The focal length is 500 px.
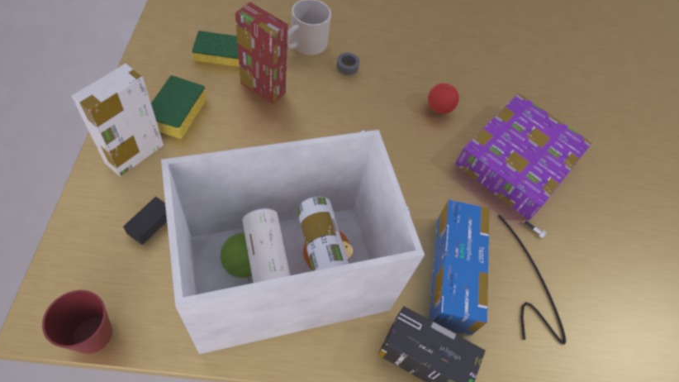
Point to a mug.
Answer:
(309,34)

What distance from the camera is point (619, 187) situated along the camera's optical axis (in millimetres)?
1001

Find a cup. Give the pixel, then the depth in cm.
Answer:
(78, 322), 74.1 cm

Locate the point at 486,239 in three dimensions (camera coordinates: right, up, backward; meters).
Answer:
(0.242, -0.080, -0.821)

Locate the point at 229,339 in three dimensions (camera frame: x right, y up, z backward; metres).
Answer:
(-0.158, -0.212, -0.721)

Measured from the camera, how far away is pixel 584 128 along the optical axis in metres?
1.074

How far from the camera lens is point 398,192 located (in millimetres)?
671

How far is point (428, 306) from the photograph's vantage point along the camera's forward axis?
82.5cm

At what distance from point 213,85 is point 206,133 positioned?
0.399 feet

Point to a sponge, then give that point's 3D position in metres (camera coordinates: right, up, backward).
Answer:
(178, 105), at (-0.299, 0.158, -0.931)

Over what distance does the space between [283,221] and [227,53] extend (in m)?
0.391

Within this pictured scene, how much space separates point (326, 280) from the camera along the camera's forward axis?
2.018 feet

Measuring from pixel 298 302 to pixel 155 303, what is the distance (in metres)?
0.260

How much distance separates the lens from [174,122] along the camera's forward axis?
0.910 m

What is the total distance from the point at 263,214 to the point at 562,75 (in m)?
0.811

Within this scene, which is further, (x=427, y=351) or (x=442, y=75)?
(x=442, y=75)

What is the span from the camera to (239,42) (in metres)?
0.928

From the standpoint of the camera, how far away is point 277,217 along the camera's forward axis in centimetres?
75.7

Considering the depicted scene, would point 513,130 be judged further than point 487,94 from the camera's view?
No

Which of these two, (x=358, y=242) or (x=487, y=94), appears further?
(x=487, y=94)
